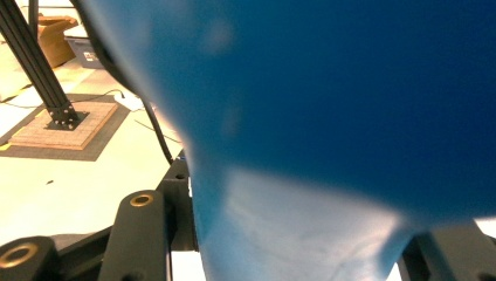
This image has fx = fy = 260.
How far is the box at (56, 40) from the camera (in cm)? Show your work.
Actual span ≈ 39.6 cm
Edges: (55, 66), (58, 17)
Span in pixels = √((58 − 55)² + (66 − 17)²) = 49 px
Depth = focal length × actual span ÷ span in pixels = 260 × 39.6 ÷ 49 = 210.1 cm
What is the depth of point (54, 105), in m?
1.375
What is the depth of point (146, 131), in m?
1.459
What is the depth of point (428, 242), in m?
0.064
